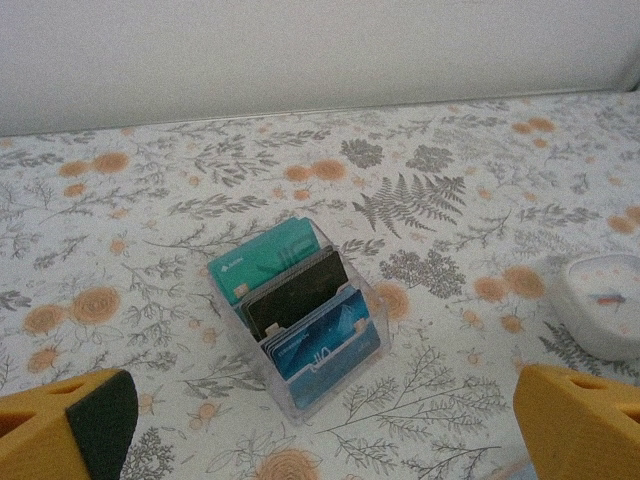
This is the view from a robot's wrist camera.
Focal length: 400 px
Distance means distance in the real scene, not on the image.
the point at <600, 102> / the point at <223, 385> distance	74.9 cm
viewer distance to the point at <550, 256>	42.2 cm
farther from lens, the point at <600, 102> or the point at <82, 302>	the point at <600, 102>
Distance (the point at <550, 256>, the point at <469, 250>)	8.9 cm
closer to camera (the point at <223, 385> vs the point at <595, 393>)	the point at <595, 393>
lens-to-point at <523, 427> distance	9.1 cm
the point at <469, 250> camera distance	42.0 cm
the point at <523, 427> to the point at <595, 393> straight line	2.3 cm
